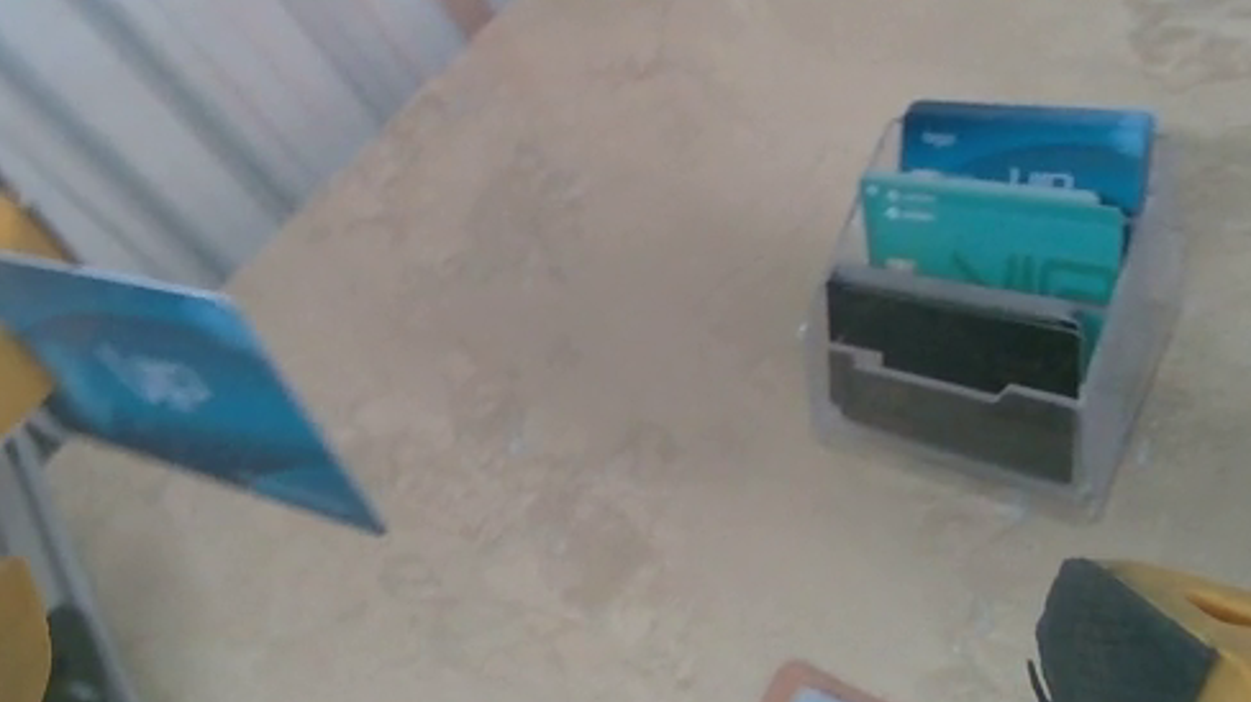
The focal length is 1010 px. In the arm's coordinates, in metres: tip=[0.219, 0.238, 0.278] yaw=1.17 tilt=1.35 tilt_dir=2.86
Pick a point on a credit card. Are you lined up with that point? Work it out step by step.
Credit card: pixel (147, 377)
Spot straight below the gripper: below the image
Error right in the image ≈ -0.069 m
Error up in the image ≈ 0.055 m
Image right, in the arm's axes = (cos(yaw), sin(yaw)) = (cos(1.17), sin(1.17)) = (0.390, 0.921)
Image up, in the arm's axes = (-sin(yaw), cos(yaw)) = (-0.921, 0.390)
Move = error right × image right + error up × image up = -0.069 × (0.390, 0.921) + 0.055 × (-0.921, 0.390) = (-0.078, -0.042) m
New position = tip + move = (0.219, 0.238) + (-0.078, -0.042) = (0.141, 0.196) m
Distance to move = √((-0.078)² + (-0.042)²) = 0.089 m
Lined up (within 0.02 m)? 0.089 ≥ 0.02, so no
